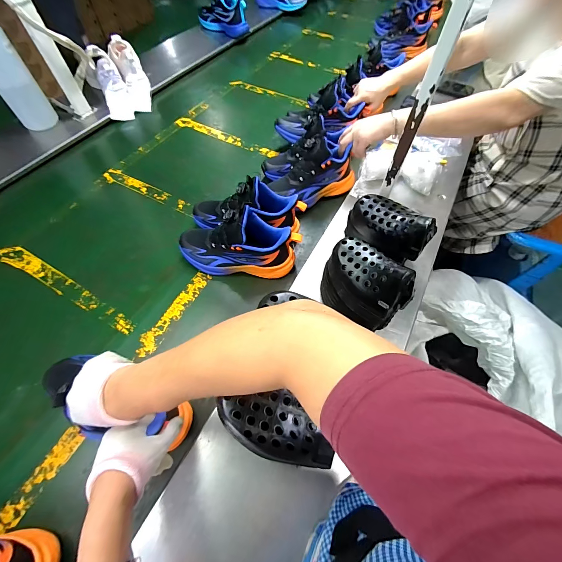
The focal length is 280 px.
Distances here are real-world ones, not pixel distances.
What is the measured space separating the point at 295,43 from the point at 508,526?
1.728 metres

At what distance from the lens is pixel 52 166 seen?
0.829m

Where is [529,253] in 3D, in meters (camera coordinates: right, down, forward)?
(1.066, -0.118, 1.198)

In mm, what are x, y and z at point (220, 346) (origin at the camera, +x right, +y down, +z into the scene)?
(-49, 53, 226)

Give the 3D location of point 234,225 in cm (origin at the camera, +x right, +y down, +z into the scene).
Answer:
(-8.4, -10.1, 50.7)

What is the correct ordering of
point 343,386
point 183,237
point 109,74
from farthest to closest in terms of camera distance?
point 109,74, point 183,237, point 343,386

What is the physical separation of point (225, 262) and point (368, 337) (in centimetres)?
40.9

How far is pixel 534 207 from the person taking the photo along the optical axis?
788mm

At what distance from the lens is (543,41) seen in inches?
25.89

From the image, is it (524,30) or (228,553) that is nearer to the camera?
(228,553)

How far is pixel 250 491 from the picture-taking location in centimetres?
39.4

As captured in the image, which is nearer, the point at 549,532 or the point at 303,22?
the point at 549,532

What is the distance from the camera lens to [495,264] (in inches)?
49.28

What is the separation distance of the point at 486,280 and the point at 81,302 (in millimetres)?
1231

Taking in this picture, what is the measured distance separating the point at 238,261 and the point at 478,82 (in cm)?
133.3

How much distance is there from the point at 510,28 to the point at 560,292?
84.3cm

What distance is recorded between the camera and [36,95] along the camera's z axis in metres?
0.796

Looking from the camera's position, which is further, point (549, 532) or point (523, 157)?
point (523, 157)

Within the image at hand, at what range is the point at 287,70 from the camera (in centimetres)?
117.8

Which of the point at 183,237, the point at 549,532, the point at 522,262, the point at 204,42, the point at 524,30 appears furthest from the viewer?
the point at 204,42

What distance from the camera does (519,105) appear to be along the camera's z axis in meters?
0.509

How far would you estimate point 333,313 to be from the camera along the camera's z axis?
0.723 feet

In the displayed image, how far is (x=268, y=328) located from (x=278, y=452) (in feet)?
0.596
